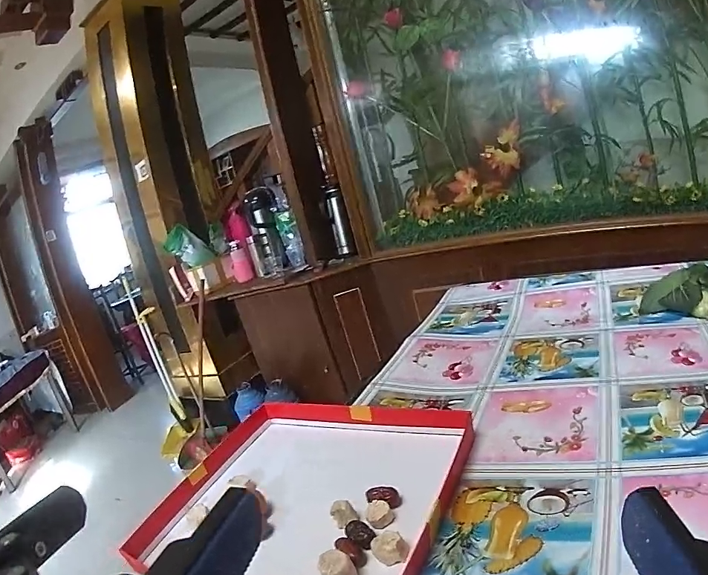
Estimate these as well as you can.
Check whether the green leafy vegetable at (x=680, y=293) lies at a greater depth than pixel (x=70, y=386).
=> no
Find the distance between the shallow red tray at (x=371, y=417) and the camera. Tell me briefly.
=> The range from the camera to the shallow red tray at (x=371, y=417) is 46.4 cm.
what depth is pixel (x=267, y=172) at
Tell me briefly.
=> The distance from the camera to pixel (x=267, y=172) is 218.5 cm.
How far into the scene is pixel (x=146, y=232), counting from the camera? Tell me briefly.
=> From where the picture was taken, pixel (x=146, y=232) is about 218.1 cm away.
